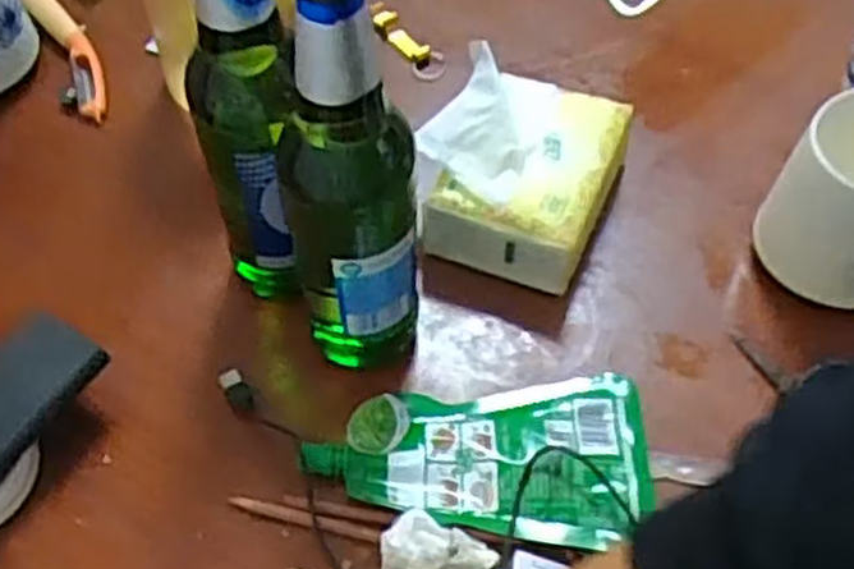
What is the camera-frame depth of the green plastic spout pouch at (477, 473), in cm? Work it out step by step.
Edge pixels: (300, 460), (643, 424)
True size across the line of sight ≈ 19.5 cm
Apparent size = √((643 − 300)² + (460 − 424)²) = 345 px
Focal length ≈ 980 px
Depth = focal length × true size / apparent size = 980 × 19.5 / 345 = 55.4 cm
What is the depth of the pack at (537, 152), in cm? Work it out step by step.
Edge pixels: (548, 84), (467, 268)
True size across the line of sight ≈ 12.9 cm
Apparent size = √((548 − 467)² + (268 − 84)²) = 201 px
Depth = focal length × true size / apparent size = 980 × 12.9 / 201 = 62.9 cm
